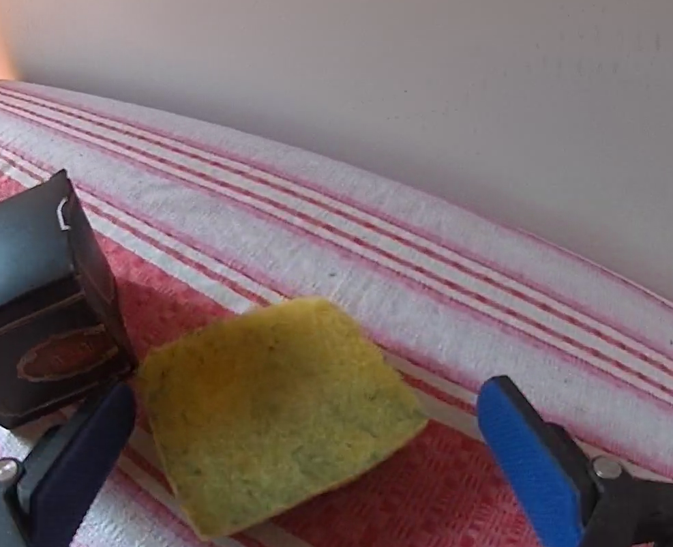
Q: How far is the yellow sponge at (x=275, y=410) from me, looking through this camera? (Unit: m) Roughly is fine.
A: 0.10 meters
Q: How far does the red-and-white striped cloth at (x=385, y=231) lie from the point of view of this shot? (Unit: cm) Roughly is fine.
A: 17 centimeters
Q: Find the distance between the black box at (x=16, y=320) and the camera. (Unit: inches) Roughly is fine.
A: 3 inches
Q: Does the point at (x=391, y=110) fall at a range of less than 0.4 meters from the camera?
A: yep
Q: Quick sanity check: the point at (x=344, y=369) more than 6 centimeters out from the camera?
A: yep
